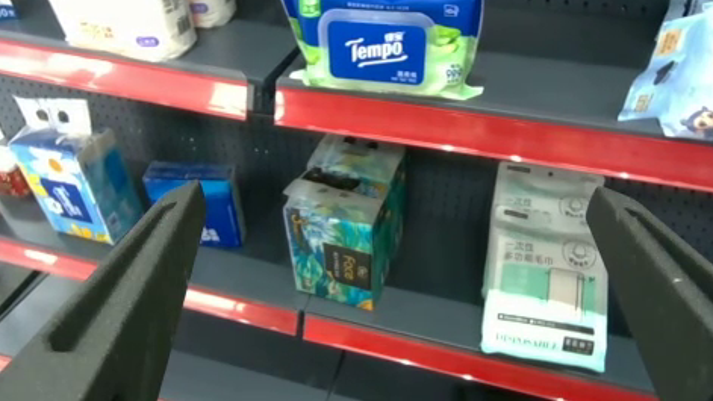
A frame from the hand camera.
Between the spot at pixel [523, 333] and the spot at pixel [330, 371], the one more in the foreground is the spot at pixel [523, 333].
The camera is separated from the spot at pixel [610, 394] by 68.6 cm.
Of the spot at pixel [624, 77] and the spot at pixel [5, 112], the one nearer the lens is the spot at pixel [624, 77].
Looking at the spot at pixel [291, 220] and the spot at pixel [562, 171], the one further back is the spot at pixel [562, 171].
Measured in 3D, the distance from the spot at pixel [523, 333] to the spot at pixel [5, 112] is 109.1 cm.
